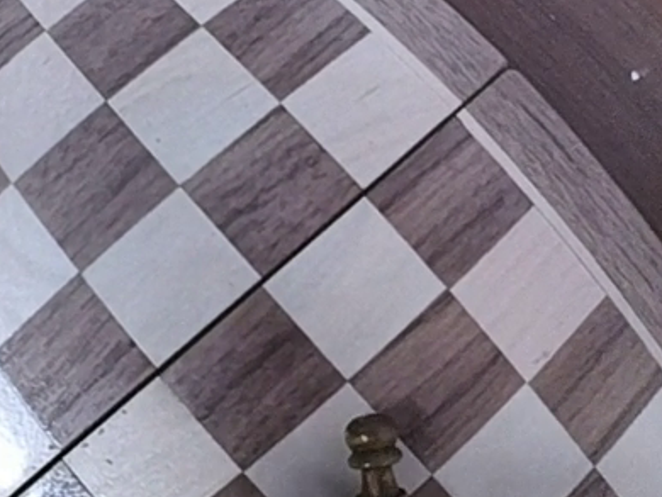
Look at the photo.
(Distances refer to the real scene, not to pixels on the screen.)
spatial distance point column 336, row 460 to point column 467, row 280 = 5.0 cm.
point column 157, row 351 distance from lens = 12.1 cm.
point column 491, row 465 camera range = 12.4 cm.
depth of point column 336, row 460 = 12.1 cm.
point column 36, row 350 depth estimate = 11.8 cm.
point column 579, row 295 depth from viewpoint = 13.2 cm.
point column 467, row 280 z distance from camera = 13.0 cm.
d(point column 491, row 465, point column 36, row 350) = 10.8 cm.
